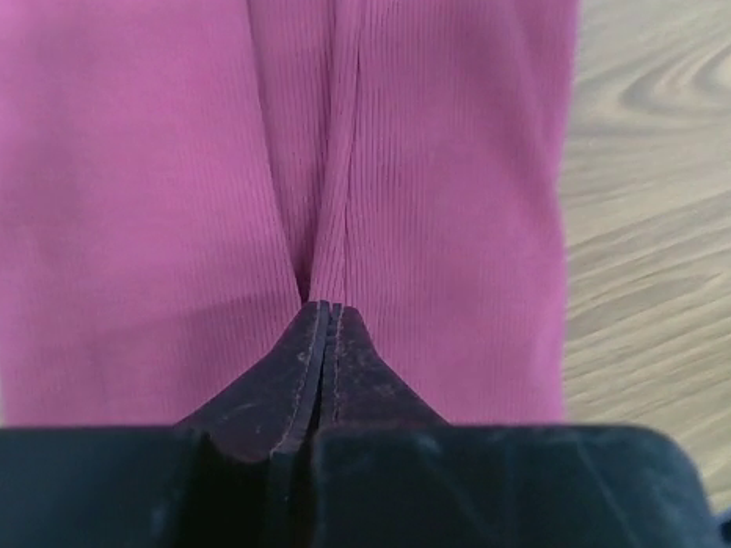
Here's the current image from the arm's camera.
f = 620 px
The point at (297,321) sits 129 mm from the camera.
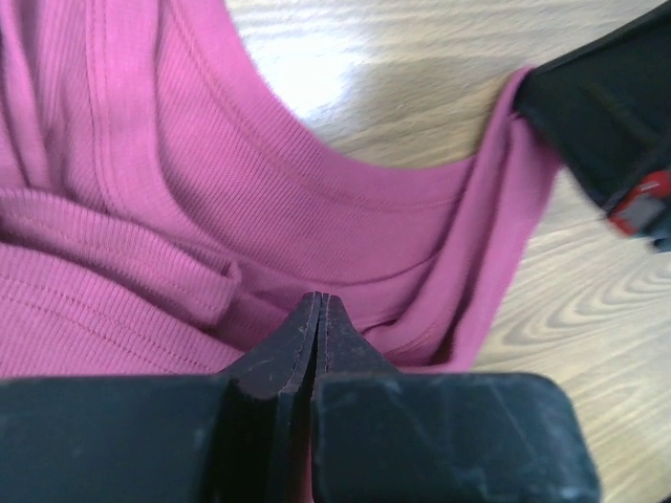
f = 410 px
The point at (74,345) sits 133 mm from the camera.
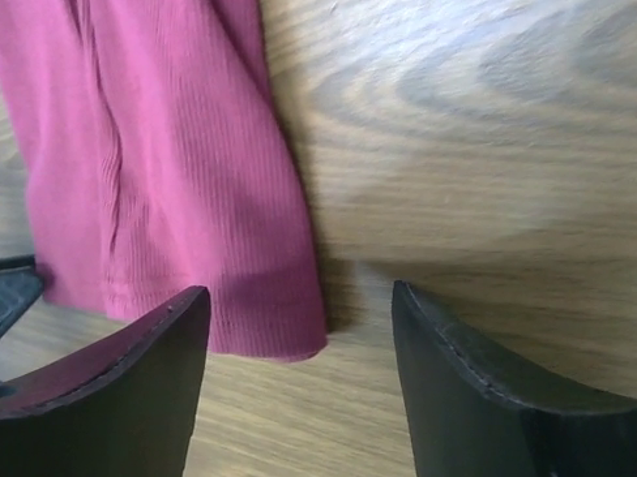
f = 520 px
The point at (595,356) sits 121 mm from the camera.
